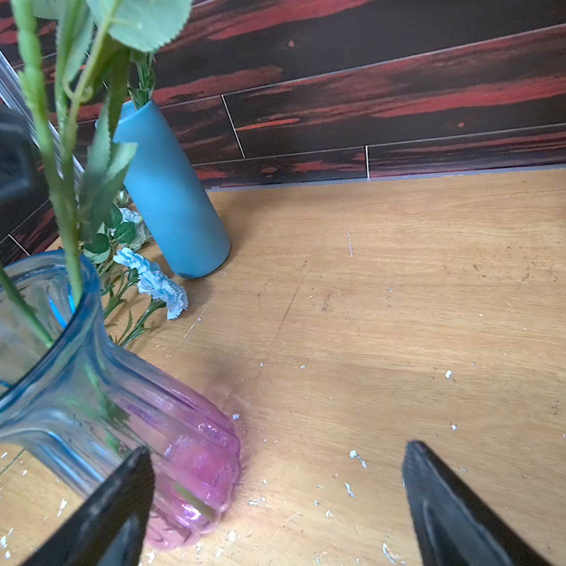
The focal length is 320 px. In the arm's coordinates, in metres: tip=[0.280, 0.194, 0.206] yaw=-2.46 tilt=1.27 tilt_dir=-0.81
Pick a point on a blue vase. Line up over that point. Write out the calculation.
Blue vase: at (164, 185)
Spot straight below the gripper: (344, 560)
Gap right in the picture ≈ -0.155 m
Gap up in the picture ≈ 0.323 m
Picture right, in the arm's axes = (cos(yaw), sin(yaw)) = (cos(-2.46), sin(-2.46)) = (-0.777, -0.630)
Picture up, in the arm's axes = (-sin(yaw), cos(yaw)) = (0.630, -0.777)
Move = gap right * picture right + gap up * picture up = -0.155 * (-0.777, -0.630) + 0.323 * (0.630, -0.777) = (0.324, -0.153) m
New position = tip + move = (0.280, 0.194) + (0.324, -0.153) = (0.604, 0.041) m
Length of the move = sqrt(0.324^2 + (-0.153)^2) = 0.358 m
Lined up before the move (within 0.02 m)? 0.358 >= 0.02, so no
